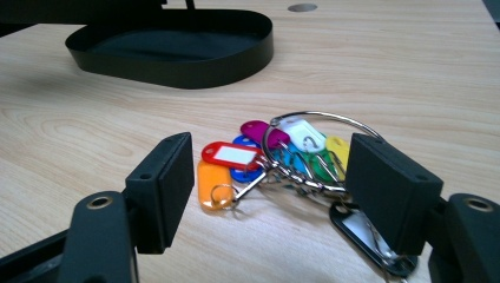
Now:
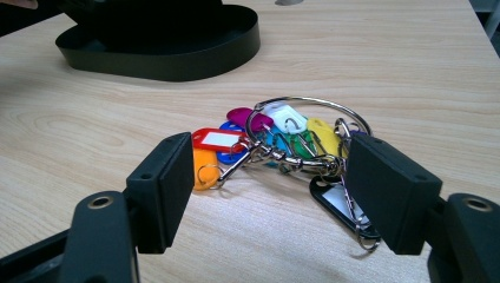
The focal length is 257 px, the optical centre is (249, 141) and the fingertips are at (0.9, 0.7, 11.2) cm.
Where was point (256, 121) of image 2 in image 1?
[272, 137]
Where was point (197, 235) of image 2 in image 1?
[210, 261]
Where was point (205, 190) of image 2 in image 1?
[218, 210]
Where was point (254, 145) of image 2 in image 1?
[271, 166]
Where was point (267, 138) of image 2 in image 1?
[284, 157]
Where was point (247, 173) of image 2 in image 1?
[262, 194]
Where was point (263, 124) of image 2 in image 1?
[279, 141]
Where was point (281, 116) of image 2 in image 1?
[297, 132]
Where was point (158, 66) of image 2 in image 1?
[170, 72]
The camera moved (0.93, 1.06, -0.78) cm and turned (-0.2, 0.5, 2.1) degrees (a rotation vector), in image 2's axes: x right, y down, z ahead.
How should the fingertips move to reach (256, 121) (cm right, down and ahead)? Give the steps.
Same point in image 1: (272, 137)
Lens distortion: small
With the camera's turn undone = (272, 137) rotated by (0.2, -0.5, -2.1) degrees = (270, 135)
Disparity in x = 270 - 256 = 14 px
Pixels from centre = 270 - 249 = 21 px
Depth = (focal length * move right - pixels from centre * move ahead) / disparity = (257 * 0.93 - 21 * (-0.78)) / 14 = (239.01 - (-16.38)) / 14 = 255.39 / 14 = 18.2 cm
Right of the camera = (x - centre x) * depth / focal length = (256 - 249) * 18.2 / 257 = 0.5 cm
Down from the camera = (y - centre y) * depth / focal length = (121 - 141) * 18.2 / 257 = -1.4 cm
Offset = (right, down, depth) - fingertips = (0.5, -1.4, 18.2) - (0.9, 0.7, 11.2) = (-0.4, -2.1, 7.0) cm
Between the fingers? no
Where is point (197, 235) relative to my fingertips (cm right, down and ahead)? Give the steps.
Same point in image 1: (210, 261)
Lens distortion: small
With the camera's turn undone = (210, 261) rotated by (0.2, -0.5, -2.1) degrees = (212, 261)
Disparity in y = 261 - 235 = 26 px
Pixels from centre = 261 - 141 = 120 px
Depth = (focal length * move down - pixels from centre * move ahead) / disparity = (257 * 1.06 - 120 * (-0.78)) / 26 = (272.42 - (-93.6)) / 26 = 366.02 / 26 = 14.1 cm
Right of the camera = (x - centre x) * depth / focal length = (197 - 249) * 14.1 / 257 = -2.9 cm
Down from the camera = (y - centre y) * depth / focal length = (235 - 141) * 14.1 / 257 = 5.2 cm
Offset = (right, down, depth) - fingertips = (-2.9, 5.2, 14.1) - (0.9, 0.7, 11.2) = (-3.8, 4.5, 2.9) cm
Between the fingers? no
